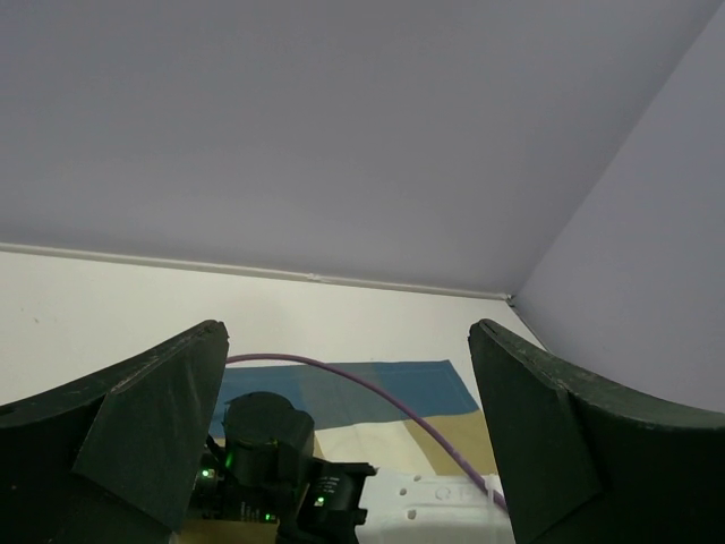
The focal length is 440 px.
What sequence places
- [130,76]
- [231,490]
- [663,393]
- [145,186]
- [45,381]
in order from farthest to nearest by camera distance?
[663,393] > [145,186] > [130,76] > [45,381] > [231,490]

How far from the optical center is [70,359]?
20.53 inches

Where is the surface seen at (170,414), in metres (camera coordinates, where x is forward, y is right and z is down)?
(0.107, -0.048, 0.033)

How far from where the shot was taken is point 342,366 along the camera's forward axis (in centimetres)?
68.7

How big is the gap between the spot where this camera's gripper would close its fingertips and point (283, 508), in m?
0.278

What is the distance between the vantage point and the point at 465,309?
3.209 ft

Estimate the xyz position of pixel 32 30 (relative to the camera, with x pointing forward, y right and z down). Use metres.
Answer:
(0.506, -0.384, -0.286)

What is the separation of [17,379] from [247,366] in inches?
10.07

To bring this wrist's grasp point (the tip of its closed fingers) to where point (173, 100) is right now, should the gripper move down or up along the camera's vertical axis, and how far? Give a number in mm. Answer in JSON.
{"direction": "up", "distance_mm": 258}

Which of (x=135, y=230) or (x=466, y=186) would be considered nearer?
(x=135, y=230)

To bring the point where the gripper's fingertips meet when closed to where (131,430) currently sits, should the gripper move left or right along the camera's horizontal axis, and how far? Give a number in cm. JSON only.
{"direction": "left", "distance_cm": 4.2}

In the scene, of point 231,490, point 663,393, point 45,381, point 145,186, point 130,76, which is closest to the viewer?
point 231,490

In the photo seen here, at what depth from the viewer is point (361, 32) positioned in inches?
24.39

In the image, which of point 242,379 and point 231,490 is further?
point 242,379

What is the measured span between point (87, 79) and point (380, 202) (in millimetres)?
473

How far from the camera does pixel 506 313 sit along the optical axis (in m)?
1.038

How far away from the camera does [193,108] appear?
61.3 centimetres

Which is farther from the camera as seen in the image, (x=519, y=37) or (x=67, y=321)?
(x=519, y=37)

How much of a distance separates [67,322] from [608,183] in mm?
1012

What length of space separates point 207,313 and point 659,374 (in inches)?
31.86

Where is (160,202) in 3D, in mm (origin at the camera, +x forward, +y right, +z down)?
(683, -318, -118)

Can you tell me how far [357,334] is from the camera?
2.509 ft

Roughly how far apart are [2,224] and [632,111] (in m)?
1.108

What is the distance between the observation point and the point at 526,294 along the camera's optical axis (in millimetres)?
1114

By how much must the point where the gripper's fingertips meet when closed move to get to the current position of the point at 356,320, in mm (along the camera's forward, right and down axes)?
(648, -11, 59)

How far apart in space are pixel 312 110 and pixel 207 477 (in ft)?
1.699

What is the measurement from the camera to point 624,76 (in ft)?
2.656
